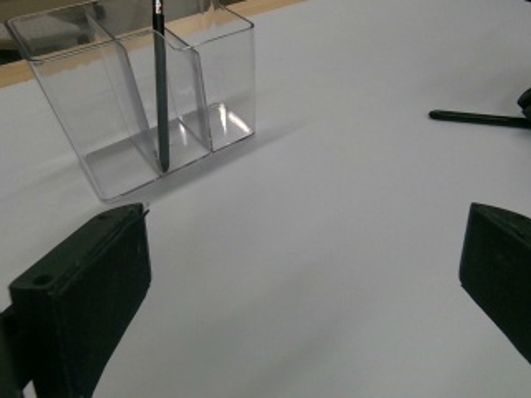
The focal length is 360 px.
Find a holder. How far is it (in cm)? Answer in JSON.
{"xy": [92, 68], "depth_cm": 18.0}
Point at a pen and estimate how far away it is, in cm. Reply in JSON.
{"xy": [158, 68], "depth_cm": 20.1}
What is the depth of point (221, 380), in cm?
16.5
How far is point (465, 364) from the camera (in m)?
0.170
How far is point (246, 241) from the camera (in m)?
0.218
